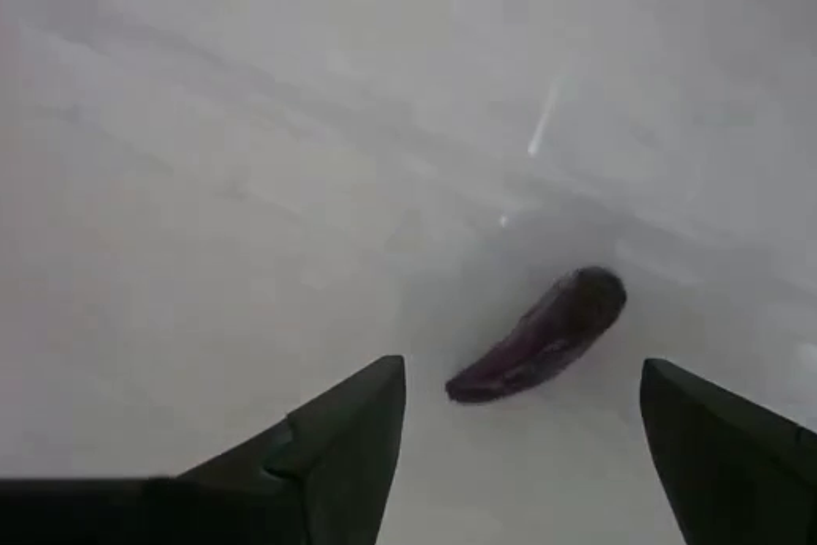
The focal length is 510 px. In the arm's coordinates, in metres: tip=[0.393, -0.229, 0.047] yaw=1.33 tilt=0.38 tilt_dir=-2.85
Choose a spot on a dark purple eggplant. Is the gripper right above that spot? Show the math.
Dark purple eggplant: at (574, 313)
Where the gripper would land: (541, 350)
Error right in the picture ≈ 0.009 m
Error up in the picture ≈ 0.010 m
Picture right, in the arm's axes = (cos(yaw), sin(yaw)) = (cos(1.33), sin(1.33)) = (0.238, 0.971)
Picture up, in the arm's axes = (-sin(yaw), cos(yaw)) = (-0.971, 0.238)
Move = error right × picture right + error up × picture up = 0.009 × (0.238, 0.971) + 0.010 × (-0.971, 0.238) = (-0.008, 0.011) m
New position = tip + move = (0.393, -0.229) + (-0.008, 0.011) = (0.385, -0.218) m
Distance to move = √((-0.008)² + 0.011²) = 0.014 m
Lined up (within 0.02 m)? 0.014 < 0.02, so yes
